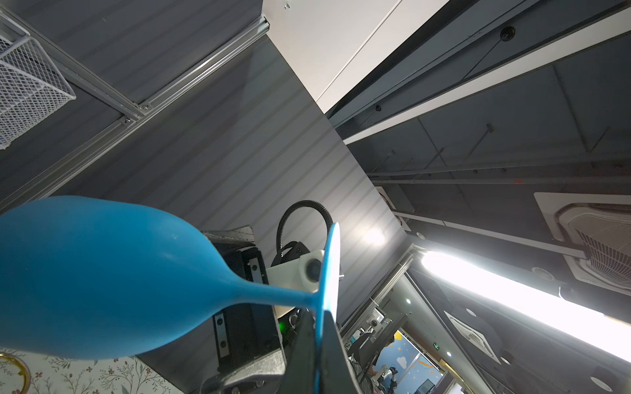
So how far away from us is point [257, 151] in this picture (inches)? Approx. 30 inches
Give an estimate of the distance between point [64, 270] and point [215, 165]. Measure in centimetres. Approx. 70 centimetres
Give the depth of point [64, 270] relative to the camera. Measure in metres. Approx. 0.09 metres
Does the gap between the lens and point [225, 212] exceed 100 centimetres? No
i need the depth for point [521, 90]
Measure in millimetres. Approx. 1966 millimetres
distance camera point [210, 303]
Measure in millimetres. Approx. 111 millimetres
